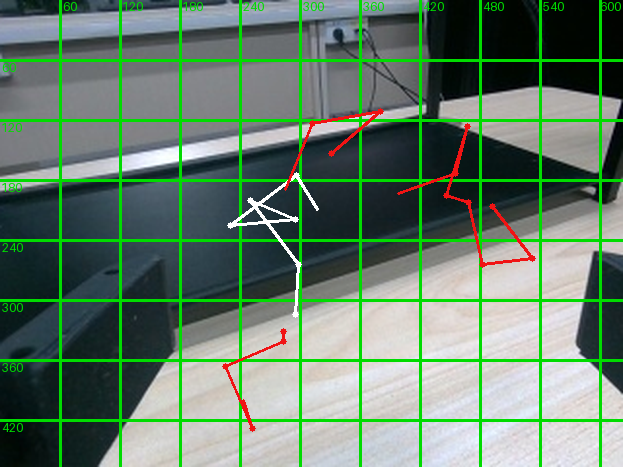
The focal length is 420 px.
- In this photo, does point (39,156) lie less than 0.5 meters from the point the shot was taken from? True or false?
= false
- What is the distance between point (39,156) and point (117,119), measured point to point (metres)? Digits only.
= 0.25
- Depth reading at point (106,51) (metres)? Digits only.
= 1.23
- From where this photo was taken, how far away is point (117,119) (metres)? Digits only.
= 1.31
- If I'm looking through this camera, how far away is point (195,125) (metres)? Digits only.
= 1.39
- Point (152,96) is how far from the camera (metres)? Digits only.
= 1.31
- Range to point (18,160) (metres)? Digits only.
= 1.28
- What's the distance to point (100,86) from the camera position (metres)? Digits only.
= 1.26
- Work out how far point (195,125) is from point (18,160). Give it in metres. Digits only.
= 0.51
